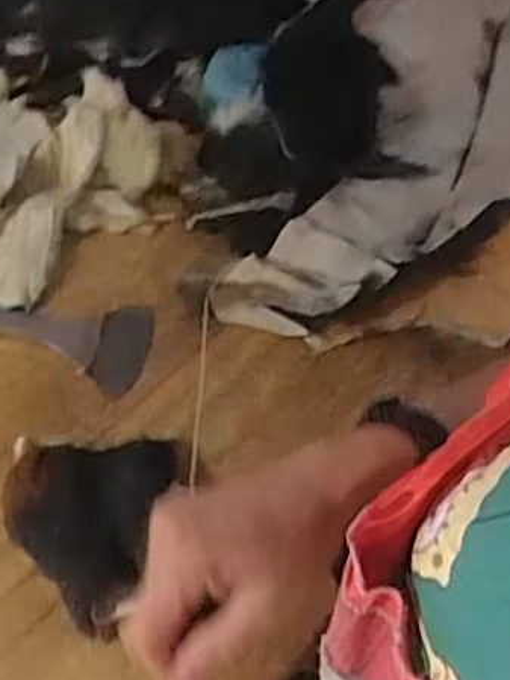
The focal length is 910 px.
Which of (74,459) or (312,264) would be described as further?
(312,264)

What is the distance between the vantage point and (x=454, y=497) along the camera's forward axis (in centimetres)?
33.9

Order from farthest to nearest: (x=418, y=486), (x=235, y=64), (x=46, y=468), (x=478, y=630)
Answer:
(x=235, y=64) > (x=46, y=468) > (x=418, y=486) > (x=478, y=630)

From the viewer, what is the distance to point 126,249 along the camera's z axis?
2.426ft

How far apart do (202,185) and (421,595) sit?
0.497 meters

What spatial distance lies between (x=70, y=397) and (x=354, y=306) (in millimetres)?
217

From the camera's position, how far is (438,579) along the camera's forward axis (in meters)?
0.324

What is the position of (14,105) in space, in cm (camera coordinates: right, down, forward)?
(-20.8, -20.2, 79.8)

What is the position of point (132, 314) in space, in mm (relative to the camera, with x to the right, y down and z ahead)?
(-93, -19, 690)

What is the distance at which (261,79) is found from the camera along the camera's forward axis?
82.2 cm

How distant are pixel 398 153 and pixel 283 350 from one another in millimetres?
256

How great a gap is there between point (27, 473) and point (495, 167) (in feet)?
1.644

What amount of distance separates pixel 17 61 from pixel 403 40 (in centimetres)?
36.5

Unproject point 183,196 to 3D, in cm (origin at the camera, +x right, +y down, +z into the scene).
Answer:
(-5.9, -11.9, 76.5)

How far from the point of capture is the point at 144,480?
58.0 centimetres

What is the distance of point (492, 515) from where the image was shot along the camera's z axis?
318 mm

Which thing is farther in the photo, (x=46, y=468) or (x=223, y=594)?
(x=46, y=468)

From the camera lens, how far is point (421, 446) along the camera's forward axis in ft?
1.499

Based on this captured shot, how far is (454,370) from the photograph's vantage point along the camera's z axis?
668 millimetres

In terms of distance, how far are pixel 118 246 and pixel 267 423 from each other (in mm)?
207

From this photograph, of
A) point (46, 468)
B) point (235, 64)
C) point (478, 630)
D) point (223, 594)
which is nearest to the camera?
point (478, 630)

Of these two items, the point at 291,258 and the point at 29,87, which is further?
the point at 29,87

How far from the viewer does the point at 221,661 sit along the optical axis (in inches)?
16.00
